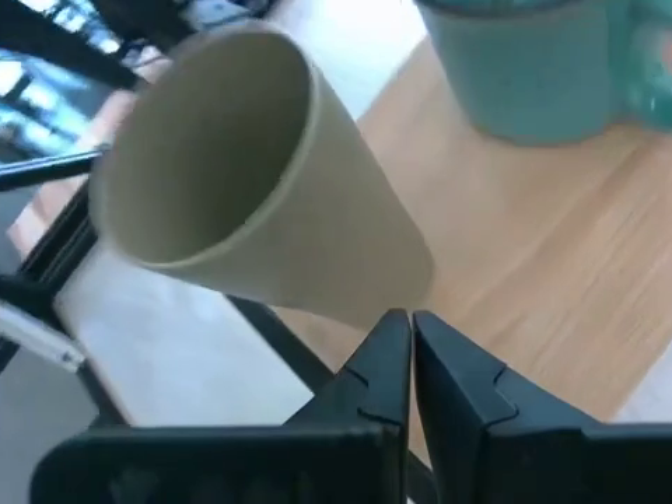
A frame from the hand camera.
Operator: please estimate depth for the point at (630, 241)
Robot: 18.0 centimeters
Operator: From this vantage point, how far off is the point at (235, 387)?
Robot: 43.0 centimeters
Operator: From this vantage point, how far off is the point at (192, 398)?
Robot: 45.0 centimeters
Operator: In this picture, how far from the camera is the point at (132, 409)?
Robot: 48.2 centimeters
Operator: Work out how far the point at (359, 465) is from the camera's viewpoint.
Robot: 3.5 centimeters
